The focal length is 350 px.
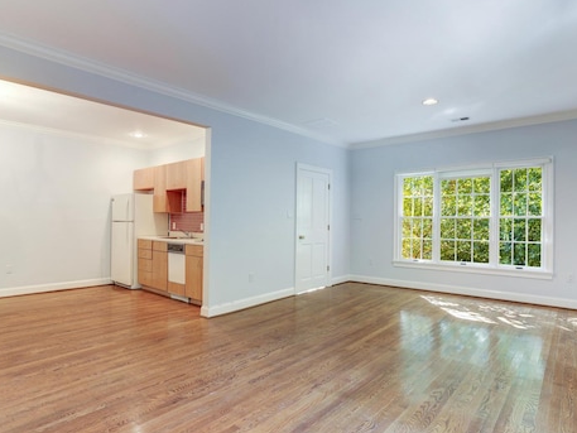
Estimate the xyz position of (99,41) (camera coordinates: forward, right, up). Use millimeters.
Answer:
(2861, -1582, 1458)

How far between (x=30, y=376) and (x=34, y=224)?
3.85 m

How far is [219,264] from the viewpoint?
4444 mm

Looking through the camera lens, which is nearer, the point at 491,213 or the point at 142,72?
the point at 142,72

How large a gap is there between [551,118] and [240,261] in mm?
4782

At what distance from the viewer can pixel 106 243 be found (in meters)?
6.45

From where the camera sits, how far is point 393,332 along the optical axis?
3.86 meters

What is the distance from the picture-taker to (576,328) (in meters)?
4.13

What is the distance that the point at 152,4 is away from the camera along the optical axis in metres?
2.41

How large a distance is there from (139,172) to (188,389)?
5.18 meters

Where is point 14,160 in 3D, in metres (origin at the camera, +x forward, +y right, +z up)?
(5.33, -4.36, 0.88)

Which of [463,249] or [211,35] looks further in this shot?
[463,249]

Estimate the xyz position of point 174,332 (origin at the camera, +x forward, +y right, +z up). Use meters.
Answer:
(3.70, -1.24, -1.26)

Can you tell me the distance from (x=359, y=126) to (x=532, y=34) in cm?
286

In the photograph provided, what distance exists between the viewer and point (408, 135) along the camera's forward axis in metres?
6.31

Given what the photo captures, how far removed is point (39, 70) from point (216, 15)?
1685 millimetres

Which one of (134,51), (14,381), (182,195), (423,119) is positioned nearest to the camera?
(14,381)

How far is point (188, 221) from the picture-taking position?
6.32 m

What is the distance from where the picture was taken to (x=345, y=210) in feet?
22.8

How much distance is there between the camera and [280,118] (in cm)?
517

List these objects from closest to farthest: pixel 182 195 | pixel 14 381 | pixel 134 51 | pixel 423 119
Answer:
pixel 14 381 → pixel 134 51 → pixel 423 119 → pixel 182 195

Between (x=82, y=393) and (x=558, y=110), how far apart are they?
6.29 metres
